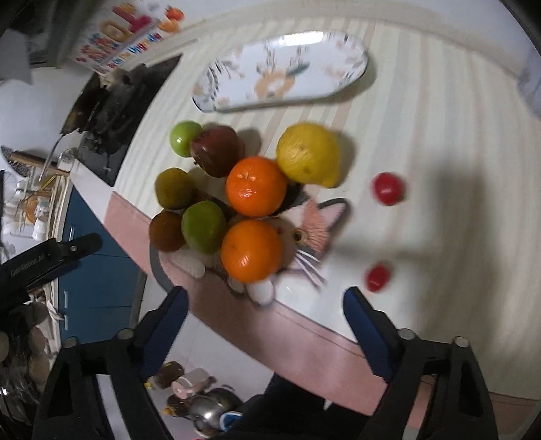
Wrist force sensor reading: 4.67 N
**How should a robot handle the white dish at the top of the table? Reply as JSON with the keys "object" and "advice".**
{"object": "white dish", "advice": "Grip it gently by the rim, keep it level and set it down softly, as it may be breakable."}

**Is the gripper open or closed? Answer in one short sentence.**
The gripper is open.

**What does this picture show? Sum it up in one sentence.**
A robot's black gripper arms reach toward a pale striped table holding a cluster of colourful round fruits, a cat picture, two small red objects and a white dish.

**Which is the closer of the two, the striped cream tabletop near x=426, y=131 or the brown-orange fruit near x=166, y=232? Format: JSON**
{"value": "striped cream tabletop"}

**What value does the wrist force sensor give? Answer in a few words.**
4.67 N

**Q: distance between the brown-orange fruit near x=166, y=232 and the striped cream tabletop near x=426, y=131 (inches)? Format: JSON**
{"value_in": 13.3}

